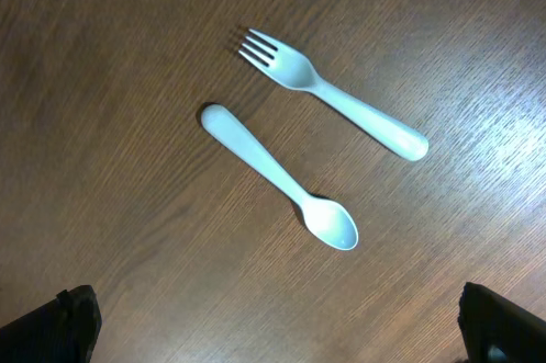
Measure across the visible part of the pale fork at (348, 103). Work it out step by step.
Physical size ≈ 15.9 cm
Edge pixels: (244, 40), (426, 150)
Size in pixels = √((426 − 244)² + (150 − 40)²) = 213 px
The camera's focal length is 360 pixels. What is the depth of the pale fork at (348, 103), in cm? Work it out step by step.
Depth = focal length × physical size ÷ size in pixels = 360 × 15.9 ÷ 213 = 26.9 cm
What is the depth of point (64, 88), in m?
0.259
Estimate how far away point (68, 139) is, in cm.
27.2
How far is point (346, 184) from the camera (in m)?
0.289
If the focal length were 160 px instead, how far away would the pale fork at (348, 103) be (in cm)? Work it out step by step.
Depth = focal length × physical size ÷ size in pixels = 160 × 15.9 ÷ 213 = 11.9 cm
